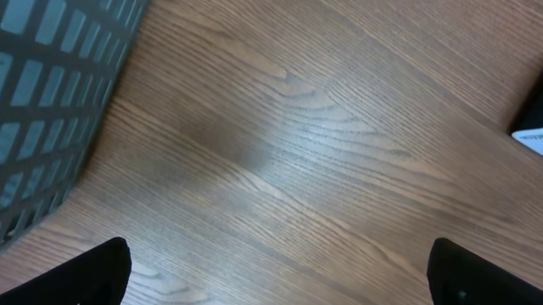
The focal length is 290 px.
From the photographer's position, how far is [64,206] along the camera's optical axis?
0.319 m

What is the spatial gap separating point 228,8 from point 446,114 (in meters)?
0.293

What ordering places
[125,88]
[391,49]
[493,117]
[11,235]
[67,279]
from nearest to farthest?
[67,279]
[11,235]
[125,88]
[391,49]
[493,117]

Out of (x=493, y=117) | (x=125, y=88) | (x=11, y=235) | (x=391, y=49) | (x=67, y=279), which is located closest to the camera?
(x=67, y=279)

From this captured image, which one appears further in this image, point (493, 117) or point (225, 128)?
point (493, 117)

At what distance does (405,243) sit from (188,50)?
36.0cm

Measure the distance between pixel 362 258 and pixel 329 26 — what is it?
0.956 ft

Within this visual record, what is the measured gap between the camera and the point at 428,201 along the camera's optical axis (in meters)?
0.368

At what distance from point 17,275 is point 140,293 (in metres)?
0.136

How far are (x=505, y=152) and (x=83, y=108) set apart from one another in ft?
1.609

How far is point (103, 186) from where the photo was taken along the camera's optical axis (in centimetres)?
32.1

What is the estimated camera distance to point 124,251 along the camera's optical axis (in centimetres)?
9.1

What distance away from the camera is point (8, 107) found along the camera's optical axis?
0.148 metres

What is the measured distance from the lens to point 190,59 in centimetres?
31.5

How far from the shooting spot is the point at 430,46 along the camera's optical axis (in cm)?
34.3

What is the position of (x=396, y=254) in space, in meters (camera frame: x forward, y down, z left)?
(0.372, 0.135, -0.166)

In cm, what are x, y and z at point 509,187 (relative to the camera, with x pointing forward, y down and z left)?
(37.9, 4.8, -32.2)

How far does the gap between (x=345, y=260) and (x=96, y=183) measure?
12.36 inches

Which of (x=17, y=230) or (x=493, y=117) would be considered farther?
(x=493, y=117)

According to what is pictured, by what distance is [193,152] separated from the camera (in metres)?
0.328

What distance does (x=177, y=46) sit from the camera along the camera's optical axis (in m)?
0.312

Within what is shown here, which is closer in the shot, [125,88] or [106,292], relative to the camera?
[106,292]

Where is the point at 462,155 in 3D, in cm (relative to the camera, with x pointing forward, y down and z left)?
(36.6, 0.4, -24.9)
